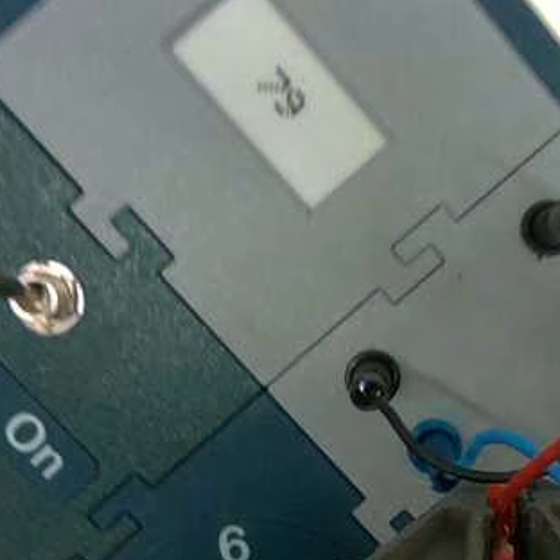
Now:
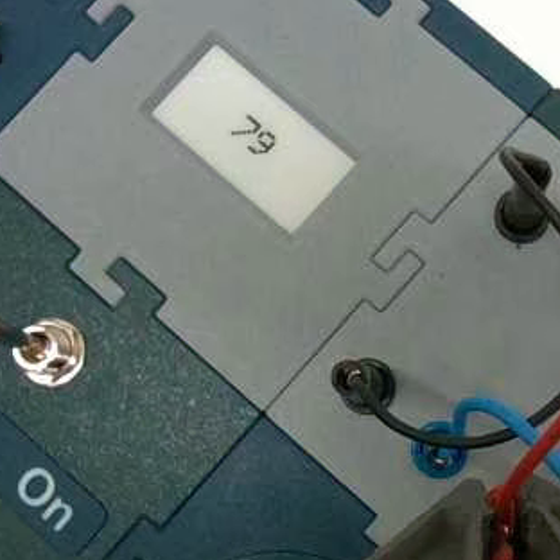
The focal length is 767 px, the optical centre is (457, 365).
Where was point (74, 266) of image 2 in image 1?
[76, 209]
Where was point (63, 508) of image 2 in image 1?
[53, 457]
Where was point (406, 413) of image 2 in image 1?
[410, 413]
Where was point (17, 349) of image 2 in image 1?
[13, 296]
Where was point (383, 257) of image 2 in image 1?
[403, 248]
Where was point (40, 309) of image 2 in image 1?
[35, 250]
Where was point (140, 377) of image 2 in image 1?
[141, 336]
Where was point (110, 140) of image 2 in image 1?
[123, 73]
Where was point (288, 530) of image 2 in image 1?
[278, 502]
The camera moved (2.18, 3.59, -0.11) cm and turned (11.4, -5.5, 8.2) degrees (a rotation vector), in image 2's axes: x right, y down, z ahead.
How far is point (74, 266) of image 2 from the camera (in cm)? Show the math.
In image 1: (76, 209)
Lens distortion: small
Without the rotation = (76, 209) rotated by (-11.4, 5.5, -8.2) degrees = (162, 414)
Shift in y = 414 - 266 = 148 px
Pixels from centre = 414 - 365 = 49 px
Depth = (focal length * move down - pixels from centre * move ahead) / shift = (767 * 3.59 - 49 * (-0.11)) / 148 = (2753.53 - (-5.39)) / 148 = 2758.92 / 148 = 18.6 cm
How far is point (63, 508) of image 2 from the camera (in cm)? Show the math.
In image 1: (53, 457)
Lens distortion: small
Without the rotation = (53, 457) rotated by (-11.4, 5.5, -8.2) degrees = (153, 663)
Shift in y = 663 - 508 = 155 px
Pixels from centre = 663 - 365 = 298 px
Depth = (focal length * move down - pixels from centre * move ahead) / shift = (767 * 3.59 - 298 * (-0.11)) / 155 = (2753.53 - (-32.78)) / 155 = 2786.31 / 155 = 18.0 cm
